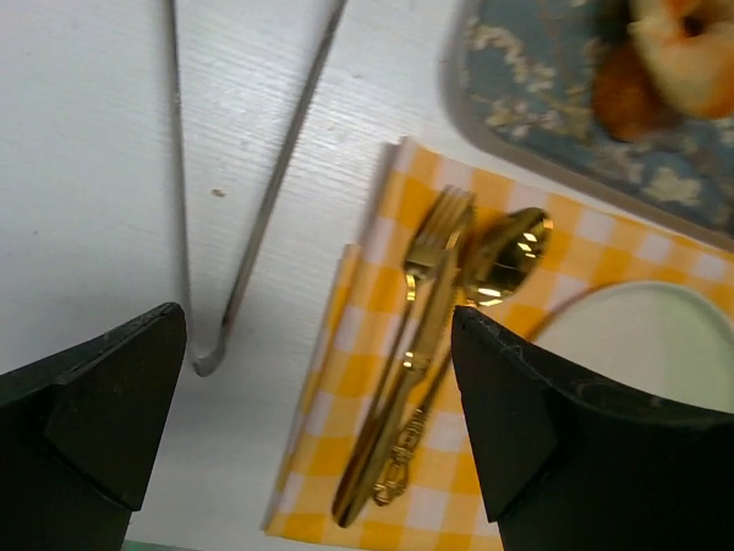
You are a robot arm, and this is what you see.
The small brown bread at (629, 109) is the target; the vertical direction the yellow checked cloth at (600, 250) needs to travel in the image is up.
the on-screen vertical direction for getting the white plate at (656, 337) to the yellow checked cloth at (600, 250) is up
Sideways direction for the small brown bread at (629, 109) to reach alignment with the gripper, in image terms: left.
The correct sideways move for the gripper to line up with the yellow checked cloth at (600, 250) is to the right.
